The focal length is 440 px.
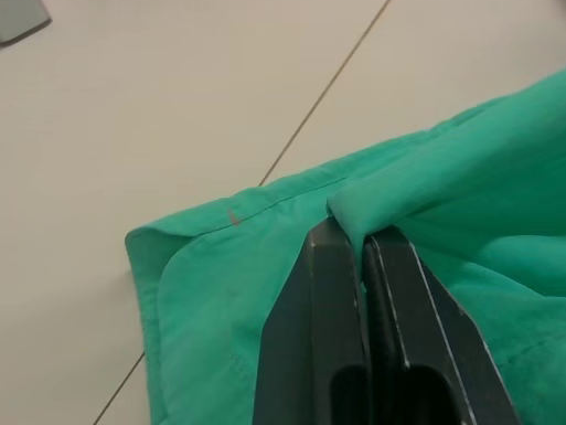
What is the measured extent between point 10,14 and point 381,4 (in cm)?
38.6

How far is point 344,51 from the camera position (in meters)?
0.330

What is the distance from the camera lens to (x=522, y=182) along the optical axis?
0.313 feet

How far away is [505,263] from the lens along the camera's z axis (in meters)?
0.099

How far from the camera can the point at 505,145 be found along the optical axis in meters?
0.087

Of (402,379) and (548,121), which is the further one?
(548,121)

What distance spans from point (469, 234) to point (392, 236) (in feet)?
0.102

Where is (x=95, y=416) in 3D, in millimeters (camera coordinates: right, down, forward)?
(-74, 81, 176)

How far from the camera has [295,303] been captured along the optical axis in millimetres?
69

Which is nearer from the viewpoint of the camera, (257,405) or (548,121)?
(257,405)

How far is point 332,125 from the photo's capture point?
273 millimetres

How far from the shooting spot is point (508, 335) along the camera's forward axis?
0.084 m

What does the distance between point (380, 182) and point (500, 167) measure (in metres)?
0.026

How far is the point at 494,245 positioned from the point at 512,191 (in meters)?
0.014

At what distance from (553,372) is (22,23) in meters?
0.561

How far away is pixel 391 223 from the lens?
0.083m

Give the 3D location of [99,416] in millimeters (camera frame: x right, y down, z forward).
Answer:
(-73, 81, 176)

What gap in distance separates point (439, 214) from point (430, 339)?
0.041 meters

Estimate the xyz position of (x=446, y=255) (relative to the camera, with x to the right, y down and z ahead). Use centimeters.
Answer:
(3.8, 1.0, 9.9)

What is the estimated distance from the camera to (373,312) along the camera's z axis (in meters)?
0.067
